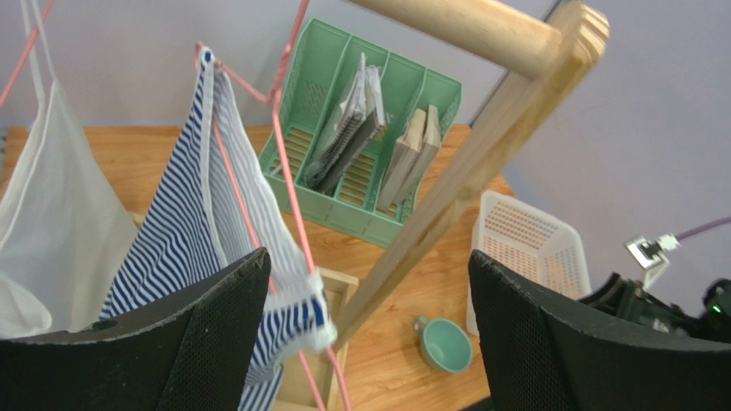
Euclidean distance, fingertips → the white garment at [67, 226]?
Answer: Close to 42.9 centimeters.
